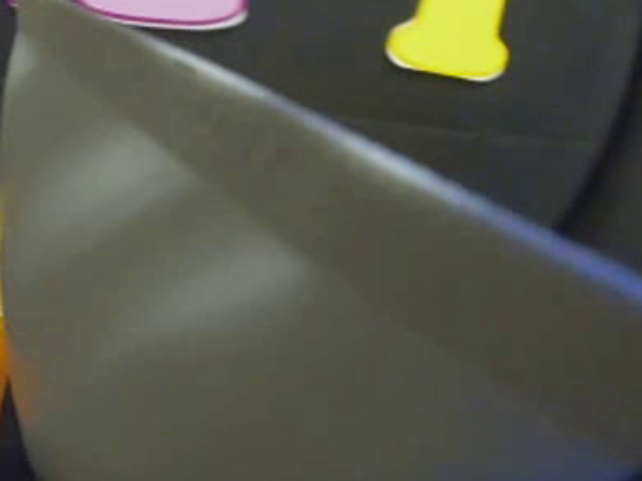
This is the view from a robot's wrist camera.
Between the surface at column 468, row 151 and the surface at column 453, row 63, the one that lies farther from the camera is the surface at column 468, row 151.
Between the surface at column 376, row 94 and the surface at column 197, row 33, the one that lies farther from the camera is the surface at column 376, row 94.
The distance from the camera to the surface at column 483, row 92 is 0.575 m.
From the viewpoint of this photo, the surface at column 380, row 112 is 0.541 m away.
